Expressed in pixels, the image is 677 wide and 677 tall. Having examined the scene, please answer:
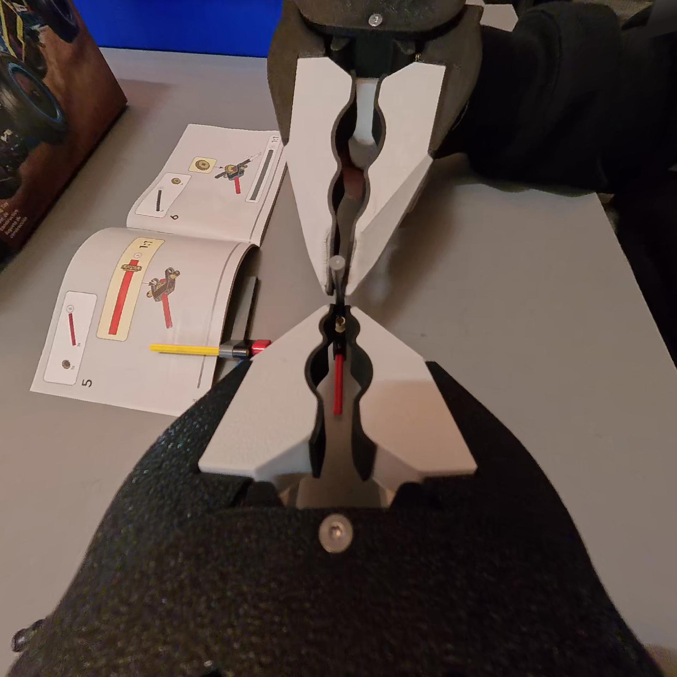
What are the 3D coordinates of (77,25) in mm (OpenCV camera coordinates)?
(-206, -247, 224)

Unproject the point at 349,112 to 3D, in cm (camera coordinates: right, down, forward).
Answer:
(0.5, -9.8, 12.4)

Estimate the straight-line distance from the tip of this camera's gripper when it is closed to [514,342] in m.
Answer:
0.12

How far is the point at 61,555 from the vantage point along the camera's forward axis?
13.5 cm

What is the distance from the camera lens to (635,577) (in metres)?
0.14

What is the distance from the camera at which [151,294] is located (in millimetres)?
174

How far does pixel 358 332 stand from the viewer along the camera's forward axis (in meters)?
0.11

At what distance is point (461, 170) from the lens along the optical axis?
10.04 inches

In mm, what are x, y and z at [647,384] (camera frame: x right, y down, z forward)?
(191, 28, 176)

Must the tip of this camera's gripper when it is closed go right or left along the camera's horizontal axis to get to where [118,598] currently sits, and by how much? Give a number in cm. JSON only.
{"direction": "left", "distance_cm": 3.3}

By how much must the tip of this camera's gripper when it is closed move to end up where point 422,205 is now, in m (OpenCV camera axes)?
(0.070, -0.097, 0.084)

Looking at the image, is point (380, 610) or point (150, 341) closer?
point (380, 610)

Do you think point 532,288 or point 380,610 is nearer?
point 380,610

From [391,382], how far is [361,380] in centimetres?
1.9

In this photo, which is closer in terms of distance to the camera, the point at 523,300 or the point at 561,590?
the point at 561,590

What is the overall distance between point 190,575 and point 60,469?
165 millimetres

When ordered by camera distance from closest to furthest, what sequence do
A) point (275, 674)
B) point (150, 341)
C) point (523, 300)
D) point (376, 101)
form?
point (275, 674), point (376, 101), point (150, 341), point (523, 300)

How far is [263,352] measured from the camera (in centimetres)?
10.1

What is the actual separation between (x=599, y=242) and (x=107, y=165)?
0.41 m

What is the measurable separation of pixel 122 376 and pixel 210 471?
0.14 meters

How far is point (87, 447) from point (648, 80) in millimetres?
429

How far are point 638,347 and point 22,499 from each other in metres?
0.37

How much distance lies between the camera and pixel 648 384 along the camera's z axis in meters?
0.17

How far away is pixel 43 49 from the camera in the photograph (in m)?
0.20

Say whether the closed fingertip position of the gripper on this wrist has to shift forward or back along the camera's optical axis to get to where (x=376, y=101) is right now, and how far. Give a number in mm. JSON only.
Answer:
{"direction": "back", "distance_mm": 32}

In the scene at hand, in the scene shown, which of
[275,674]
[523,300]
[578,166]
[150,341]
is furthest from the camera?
[578,166]

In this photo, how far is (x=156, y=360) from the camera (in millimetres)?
168
